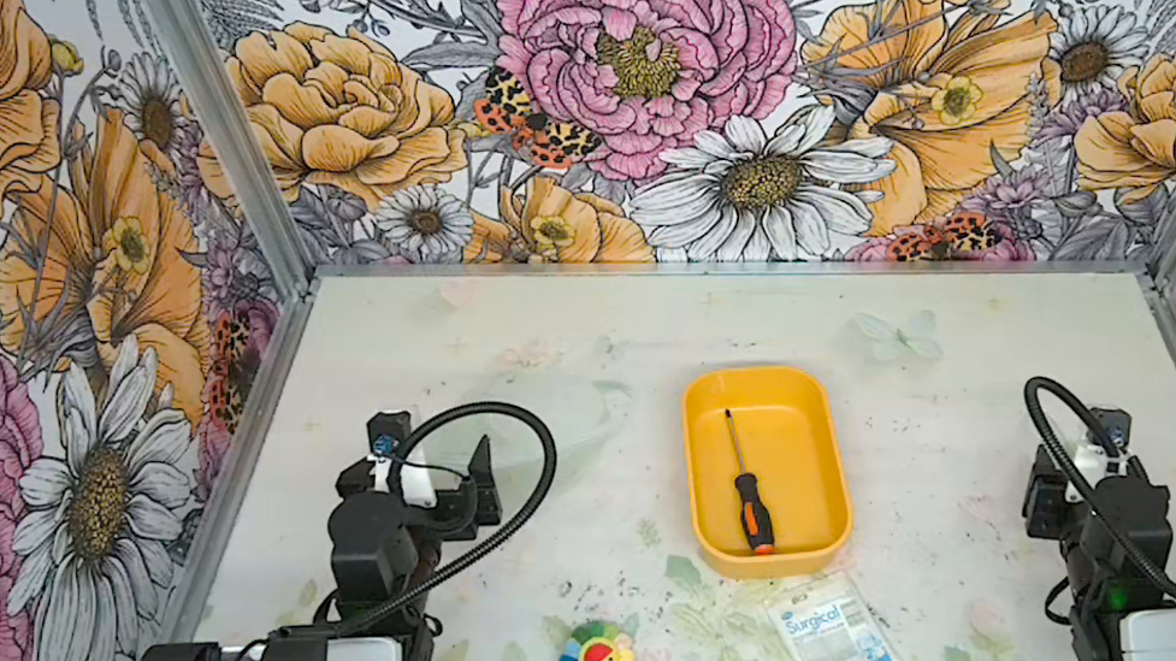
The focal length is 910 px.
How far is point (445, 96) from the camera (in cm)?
107.5
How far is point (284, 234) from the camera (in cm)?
119.6
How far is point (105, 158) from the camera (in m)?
0.87
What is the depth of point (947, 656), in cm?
90.2
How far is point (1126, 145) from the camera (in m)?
1.14
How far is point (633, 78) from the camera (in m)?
1.07
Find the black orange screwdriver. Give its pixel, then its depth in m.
(756, 521), 0.959 m
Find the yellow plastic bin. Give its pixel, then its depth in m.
(787, 426), 1.076 m
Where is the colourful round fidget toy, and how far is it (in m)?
(596, 660), 0.881 m
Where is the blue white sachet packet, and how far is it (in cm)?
(835, 647), 90.5 cm
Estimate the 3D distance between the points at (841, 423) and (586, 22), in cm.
54.3
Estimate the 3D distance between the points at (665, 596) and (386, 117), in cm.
65.2
